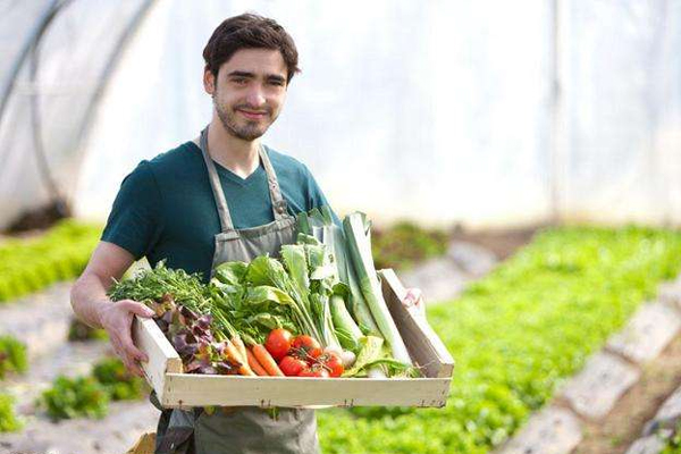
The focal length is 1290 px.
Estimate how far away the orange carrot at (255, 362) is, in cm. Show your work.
Edge pixels: (247, 348), (267, 375)
Actual size ≈ 9.9 cm
Size in the image = √((267 − 247)² + (375 − 348)²) = 34 px
Depth = focal length × actual size / size in the image = 1290 × 9.9 / 34 = 375.6 cm
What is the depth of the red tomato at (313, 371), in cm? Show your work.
Edge pixels: (298, 373), (329, 374)
Actual size ≈ 9.1 cm
Size in the image = √((329 − 298)² + (374 − 373)²) = 31 px
Depth = focal length × actual size / size in the image = 1290 × 9.1 / 31 = 378.7 cm
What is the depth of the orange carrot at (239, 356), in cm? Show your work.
Edge pixels: (230, 340), (245, 376)
Actual size ≈ 11.1 cm
Size in the image = √((245 − 230)² + (376 − 340)²) = 39 px
Depth = focal length × actual size / size in the image = 1290 × 11.1 / 39 = 367.2 cm
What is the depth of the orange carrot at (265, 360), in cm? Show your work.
Edge pixels: (253, 344), (277, 376)
Actual size ≈ 12.0 cm
Size in the image = √((277 − 253)² + (376 − 344)²) = 40 px
Depth = focal length × actual size / size in the image = 1290 × 12.0 / 40 = 387.0 cm
